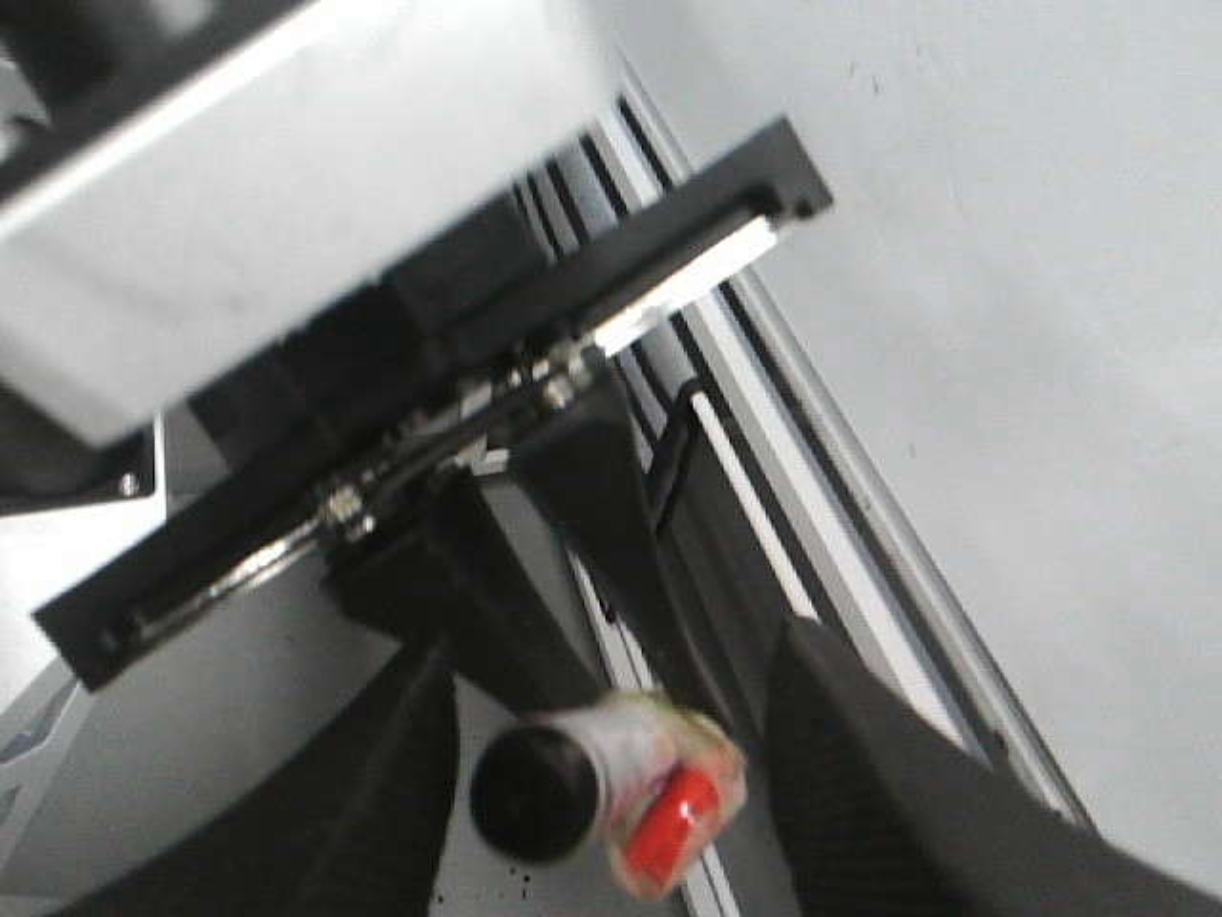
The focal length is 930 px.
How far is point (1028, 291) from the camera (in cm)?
31.1
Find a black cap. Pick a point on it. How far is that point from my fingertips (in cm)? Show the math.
Where the fingertips would meet: pixel (624, 692), depth ~ 11.7 cm
Black cap: pixel (537, 782), depth ~ 10.7 cm
Forward = object depth - fingertip depth = 10.7 - 11.7 = -1.0 cm
Right of the fingertips ~ -1.0 cm
Down from the fingertips ~ 0.7 cm
Straight-line distance = sqrt(forward**2 + right**2 + down**2) = sqrt((-1.0)**2 + (-1.0)**2 + 0.7**2) = 1.6 cm
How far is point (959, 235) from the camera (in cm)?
33.7
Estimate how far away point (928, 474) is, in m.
0.371
